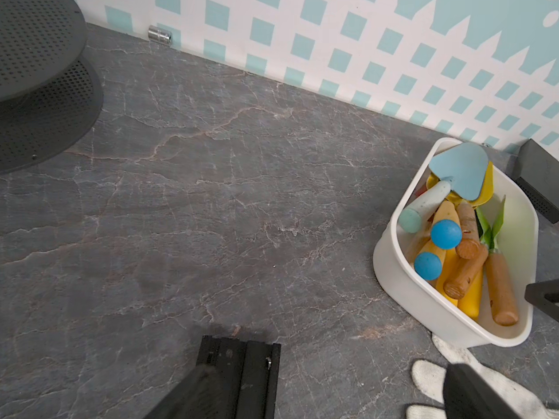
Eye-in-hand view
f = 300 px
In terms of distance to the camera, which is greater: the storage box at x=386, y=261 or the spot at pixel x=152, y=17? the spot at pixel x=152, y=17
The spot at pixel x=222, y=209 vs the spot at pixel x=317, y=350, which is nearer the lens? the spot at pixel x=317, y=350
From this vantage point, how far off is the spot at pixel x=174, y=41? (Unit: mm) 454 mm
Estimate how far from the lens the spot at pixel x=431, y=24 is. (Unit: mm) 403 mm
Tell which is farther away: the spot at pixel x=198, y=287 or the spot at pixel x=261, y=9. the spot at pixel x=261, y=9
